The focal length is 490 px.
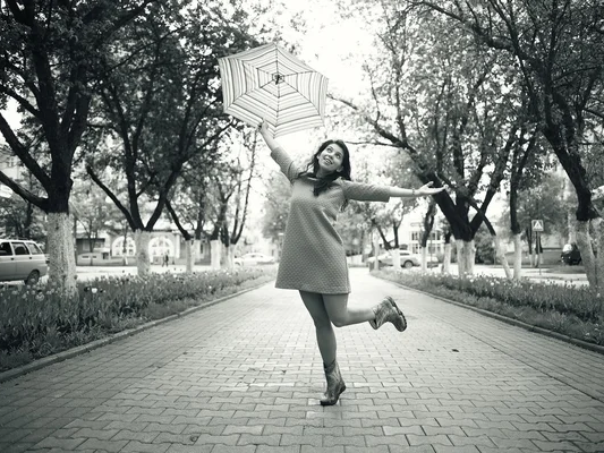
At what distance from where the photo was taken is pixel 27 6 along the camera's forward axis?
9073 mm

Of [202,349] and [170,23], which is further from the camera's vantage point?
[170,23]

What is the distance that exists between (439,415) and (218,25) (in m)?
11.6

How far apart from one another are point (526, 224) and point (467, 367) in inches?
1695

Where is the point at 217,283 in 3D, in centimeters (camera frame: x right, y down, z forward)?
(-282, 190, 1626)

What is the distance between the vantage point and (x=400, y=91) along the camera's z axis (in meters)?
16.8

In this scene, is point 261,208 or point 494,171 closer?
point 494,171

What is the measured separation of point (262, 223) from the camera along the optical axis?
5359cm

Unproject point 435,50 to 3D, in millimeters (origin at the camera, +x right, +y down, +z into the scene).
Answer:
(3648, -4805, 13171)

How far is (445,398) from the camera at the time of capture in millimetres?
4244

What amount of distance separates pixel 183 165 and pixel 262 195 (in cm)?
883

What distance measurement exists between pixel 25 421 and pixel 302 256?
2355 mm

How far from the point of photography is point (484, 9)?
11.8 m

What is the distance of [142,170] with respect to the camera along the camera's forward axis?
57.0ft

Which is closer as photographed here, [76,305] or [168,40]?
[76,305]

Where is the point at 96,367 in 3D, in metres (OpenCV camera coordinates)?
(-2.31, 1.59, 5.54)

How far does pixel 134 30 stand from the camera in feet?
38.9

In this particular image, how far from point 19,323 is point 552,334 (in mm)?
7656

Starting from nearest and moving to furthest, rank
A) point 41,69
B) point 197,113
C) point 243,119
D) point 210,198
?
point 243,119, point 41,69, point 197,113, point 210,198

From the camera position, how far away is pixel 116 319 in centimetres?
778

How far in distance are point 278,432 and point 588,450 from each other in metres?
2.00

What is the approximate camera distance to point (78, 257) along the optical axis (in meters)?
50.6

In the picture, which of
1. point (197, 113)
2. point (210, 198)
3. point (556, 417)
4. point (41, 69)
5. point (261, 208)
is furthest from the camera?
point (261, 208)
